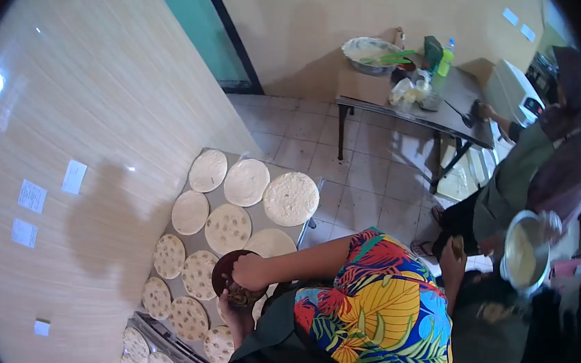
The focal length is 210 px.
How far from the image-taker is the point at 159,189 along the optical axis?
0.82 m

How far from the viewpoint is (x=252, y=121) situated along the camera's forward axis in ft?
6.32

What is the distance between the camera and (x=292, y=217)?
0.74m

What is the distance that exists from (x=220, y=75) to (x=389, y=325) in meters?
2.37

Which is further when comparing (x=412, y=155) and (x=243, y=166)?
(x=412, y=155)

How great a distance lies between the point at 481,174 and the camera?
1.14 meters

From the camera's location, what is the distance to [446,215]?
1208mm

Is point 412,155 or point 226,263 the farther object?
point 412,155

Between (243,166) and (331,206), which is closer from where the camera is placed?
(243,166)

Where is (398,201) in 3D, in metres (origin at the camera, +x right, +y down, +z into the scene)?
(0.759, 0.135, 1.366)

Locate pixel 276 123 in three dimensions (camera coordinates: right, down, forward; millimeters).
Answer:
(-125, -519, 1860)

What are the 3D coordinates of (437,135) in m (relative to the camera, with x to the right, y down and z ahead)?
(1.172, -0.376, 1.387)

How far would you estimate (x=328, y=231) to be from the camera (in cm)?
140.3

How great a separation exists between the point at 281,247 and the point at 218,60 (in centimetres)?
190.3

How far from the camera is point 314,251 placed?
37.3cm

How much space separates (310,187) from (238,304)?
46.2 cm

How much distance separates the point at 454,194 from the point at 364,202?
731 mm

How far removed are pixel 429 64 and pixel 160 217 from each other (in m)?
1.58

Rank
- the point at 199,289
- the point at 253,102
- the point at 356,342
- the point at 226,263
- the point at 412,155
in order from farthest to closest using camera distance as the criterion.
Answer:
the point at 253,102
the point at 412,155
the point at 199,289
the point at 226,263
the point at 356,342

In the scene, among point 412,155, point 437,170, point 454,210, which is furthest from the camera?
point 412,155

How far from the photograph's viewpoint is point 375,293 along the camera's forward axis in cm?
15.4

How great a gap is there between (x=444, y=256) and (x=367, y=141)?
48.83 inches

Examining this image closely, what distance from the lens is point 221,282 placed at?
473mm
